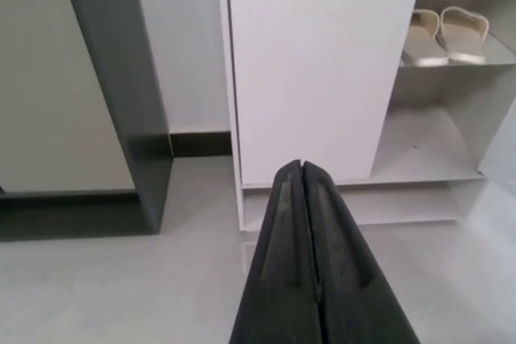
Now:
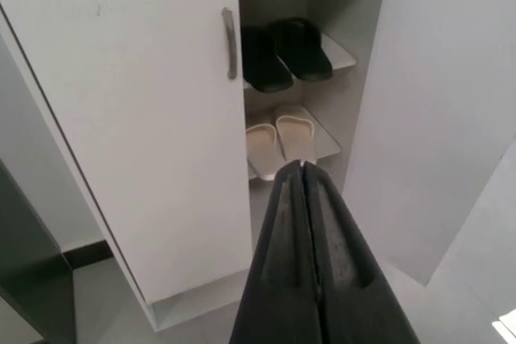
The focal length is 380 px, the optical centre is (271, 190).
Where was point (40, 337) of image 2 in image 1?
[133, 187]
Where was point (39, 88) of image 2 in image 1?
out of view
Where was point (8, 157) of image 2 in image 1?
[150, 0]
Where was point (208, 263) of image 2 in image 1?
[323, 155]
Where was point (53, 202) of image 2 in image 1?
[176, 70]
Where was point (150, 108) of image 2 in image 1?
out of view
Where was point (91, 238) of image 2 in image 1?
[200, 126]
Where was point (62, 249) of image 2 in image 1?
[171, 130]
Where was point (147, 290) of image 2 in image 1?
[250, 166]
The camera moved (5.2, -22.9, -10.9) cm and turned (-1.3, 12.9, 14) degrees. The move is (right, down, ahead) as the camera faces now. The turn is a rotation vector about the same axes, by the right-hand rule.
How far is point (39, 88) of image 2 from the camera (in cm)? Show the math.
Match in image 1: out of view, so can't triangulate
Depth by eye ≈ 41.1 cm
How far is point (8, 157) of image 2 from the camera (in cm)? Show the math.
Match in image 1: (150, 0)
Lens distortion: small
Without the rotation = (150, 0) rotated by (1.3, -12.9, -14) degrees = (-7, 16)
Shift in y = 16 − 157 = -141 px
Pixels from centre = 16 − 190 = -174 px
Depth = (focal length × move down − pixels from centre × move ahead) ÷ shift = (380 × (-22.9) − (-174) × (-10.9)) ÷ (-141) = (-8702 − 1896.6) ÷ (-141) = -10598.6 ÷ (-141) = 75.2 cm
